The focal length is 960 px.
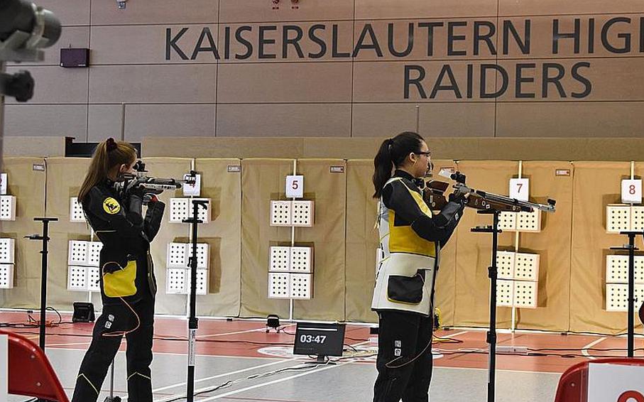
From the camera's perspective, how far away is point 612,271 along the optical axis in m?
11.4

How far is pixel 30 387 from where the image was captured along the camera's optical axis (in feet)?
10.3

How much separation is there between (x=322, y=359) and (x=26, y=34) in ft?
22.8

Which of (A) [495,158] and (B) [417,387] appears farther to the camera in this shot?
(A) [495,158]

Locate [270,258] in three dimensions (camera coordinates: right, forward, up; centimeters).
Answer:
(-66, 1241, -74)

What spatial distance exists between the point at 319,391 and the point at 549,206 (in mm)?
2221

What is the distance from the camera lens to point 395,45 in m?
13.5

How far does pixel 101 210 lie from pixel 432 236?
1.68 m

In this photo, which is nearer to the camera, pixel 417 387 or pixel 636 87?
pixel 417 387

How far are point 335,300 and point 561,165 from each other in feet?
10.8

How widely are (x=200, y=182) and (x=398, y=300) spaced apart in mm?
8383

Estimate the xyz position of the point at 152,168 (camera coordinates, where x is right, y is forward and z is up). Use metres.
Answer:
(-2.25, 12.76, 0.43)

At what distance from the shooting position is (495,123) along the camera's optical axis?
1313 centimetres

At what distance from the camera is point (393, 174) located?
4922 millimetres

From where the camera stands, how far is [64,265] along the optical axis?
13.0 meters

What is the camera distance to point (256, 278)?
12.5m

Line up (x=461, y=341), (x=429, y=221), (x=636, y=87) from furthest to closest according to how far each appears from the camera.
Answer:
(x=636, y=87) > (x=461, y=341) > (x=429, y=221)

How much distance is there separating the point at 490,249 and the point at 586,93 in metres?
2.76

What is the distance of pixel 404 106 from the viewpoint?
1344cm

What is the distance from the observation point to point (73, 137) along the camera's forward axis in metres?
13.9

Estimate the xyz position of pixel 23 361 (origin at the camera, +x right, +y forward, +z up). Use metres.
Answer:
(-0.97, 3.14, -0.52)

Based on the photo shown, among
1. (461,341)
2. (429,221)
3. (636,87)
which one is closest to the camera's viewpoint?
(429,221)
